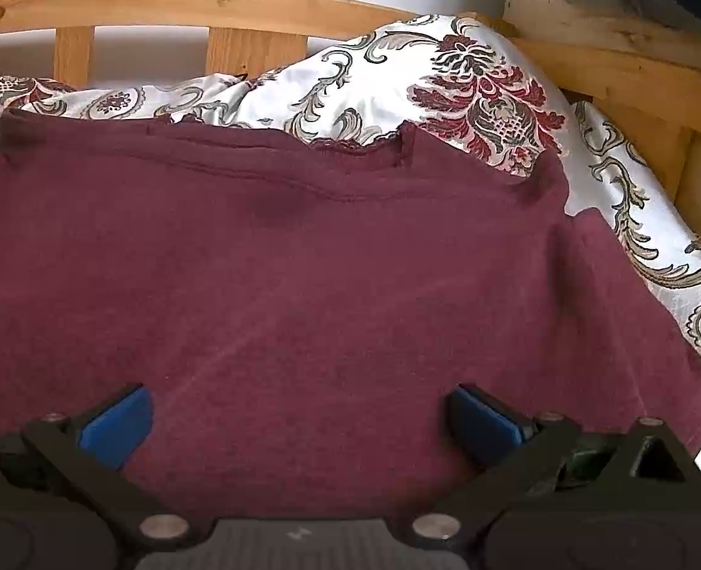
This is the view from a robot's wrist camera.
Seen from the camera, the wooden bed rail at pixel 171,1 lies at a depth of 0.434 m.
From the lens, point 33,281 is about 0.169 m away.
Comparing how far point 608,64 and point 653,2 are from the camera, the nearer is point 653,2.
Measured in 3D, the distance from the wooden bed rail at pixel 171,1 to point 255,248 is 0.418 m.
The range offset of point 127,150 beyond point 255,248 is 0.072 m.
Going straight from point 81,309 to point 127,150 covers 0.157 m.
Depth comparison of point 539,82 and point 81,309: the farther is point 539,82.
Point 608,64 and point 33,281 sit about 0.505 m from each other.
